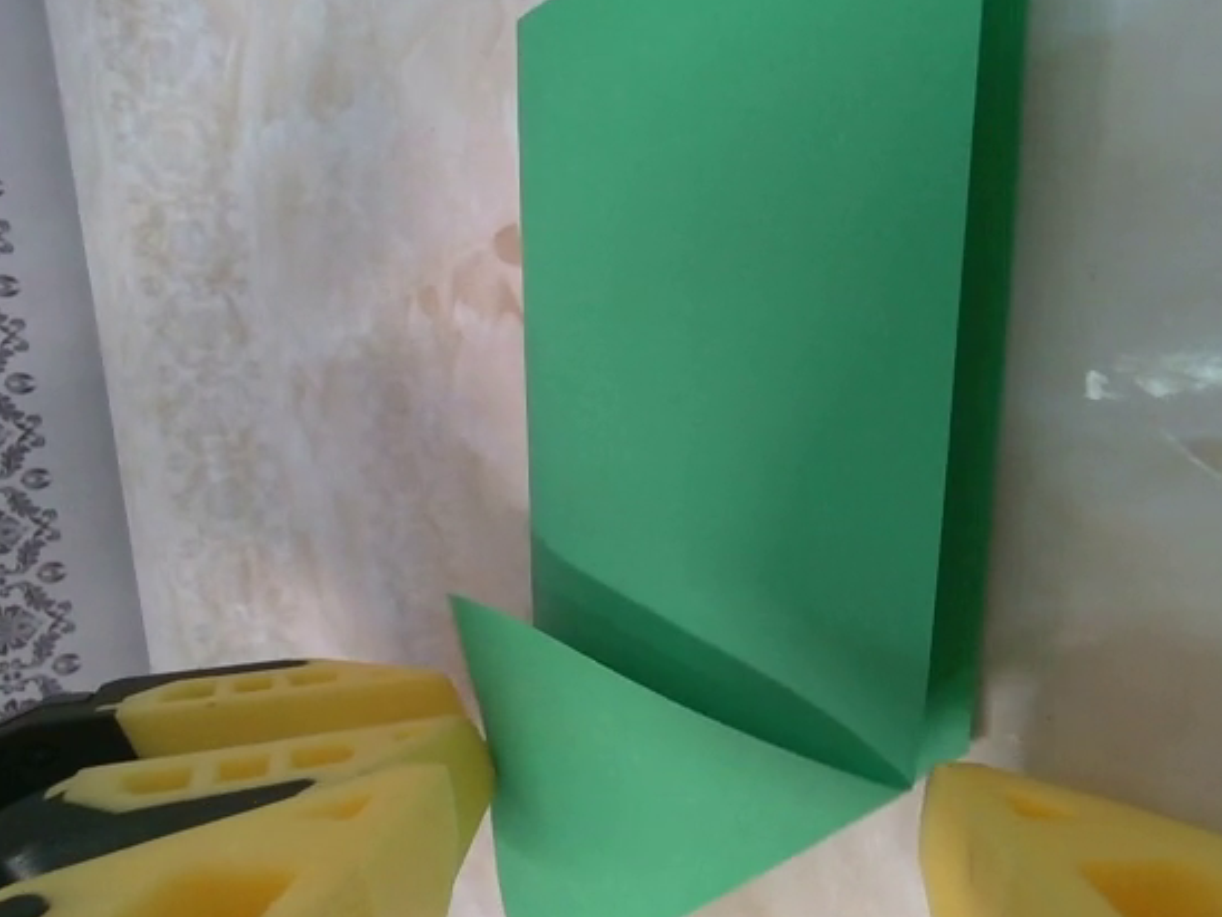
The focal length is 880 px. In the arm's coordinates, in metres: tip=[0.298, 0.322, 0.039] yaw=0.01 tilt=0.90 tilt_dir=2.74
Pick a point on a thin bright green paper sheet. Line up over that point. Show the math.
Thin bright green paper sheet: at (770, 117)
Where the gripper would land: (854, 732)
Offset right in the picture ≈ -0.013 m
Offset up in the picture ≈ 0.077 m
Picture right, in the arm's axes = (cos(yaw), sin(yaw)) = (cos(0.01), sin(0.01)) = (1.000, 0.010)
Picture up, in the arm's axes = (-sin(yaw), cos(yaw)) = (-0.010, 1.000)
Move = offset right · picture right + offset up · picture up = -0.013 · (1.000, 0.010) + 0.077 · (-0.010, 1.000) = (-0.014, 0.077) m
Target = tip + move = (0.298, 0.322) + (-0.014, 0.077) = (0.284, 0.399) m
Distance to move = √((-0.014)² + 0.077²) = 0.078 m
Lined up before the move (within 0.02 m)? 0.078 ≥ 0.02, so no
